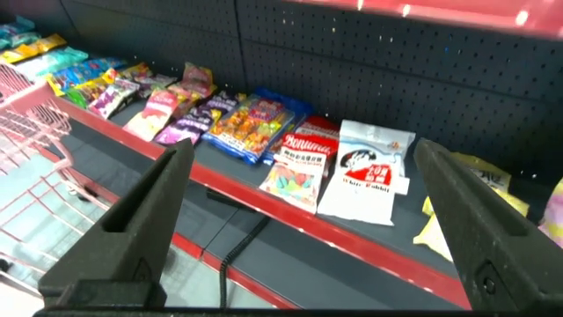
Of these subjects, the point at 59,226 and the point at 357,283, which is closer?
the point at 357,283

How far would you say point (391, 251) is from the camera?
51.1cm

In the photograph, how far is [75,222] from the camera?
46.51 inches

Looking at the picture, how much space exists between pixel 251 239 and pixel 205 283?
8.79 inches

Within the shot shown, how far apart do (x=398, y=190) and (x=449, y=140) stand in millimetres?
191

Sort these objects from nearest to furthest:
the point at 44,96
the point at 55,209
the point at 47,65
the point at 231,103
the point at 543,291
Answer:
the point at 543,291, the point at 44,96, the point at 231,103, the point at 47,65, the point at 55,209

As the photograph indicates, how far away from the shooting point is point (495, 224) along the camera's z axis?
0.08 m

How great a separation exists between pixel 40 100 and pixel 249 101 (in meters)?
0.43

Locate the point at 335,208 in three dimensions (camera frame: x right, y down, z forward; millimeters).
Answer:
(104, 94, 557)

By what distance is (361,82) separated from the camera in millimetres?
661

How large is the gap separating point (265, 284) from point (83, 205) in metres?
0.88

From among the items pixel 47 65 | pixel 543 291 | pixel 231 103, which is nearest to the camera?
pixel 543 291

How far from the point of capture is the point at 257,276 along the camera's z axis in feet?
2.93

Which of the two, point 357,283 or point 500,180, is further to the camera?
point 357,283

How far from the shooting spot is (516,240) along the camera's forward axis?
0.07 meters

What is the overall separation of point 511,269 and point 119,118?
0.92 meters

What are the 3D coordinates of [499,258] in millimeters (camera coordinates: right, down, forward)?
(56, 25, 74)

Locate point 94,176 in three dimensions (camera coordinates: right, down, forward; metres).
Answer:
(-0.780, 0.072, 1.204)

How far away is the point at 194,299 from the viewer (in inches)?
38.03

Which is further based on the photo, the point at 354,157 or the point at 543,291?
the point at 354,157

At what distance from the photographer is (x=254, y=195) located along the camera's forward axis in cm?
61.2

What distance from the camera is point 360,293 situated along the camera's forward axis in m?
0.84

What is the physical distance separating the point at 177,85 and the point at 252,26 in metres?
0.31
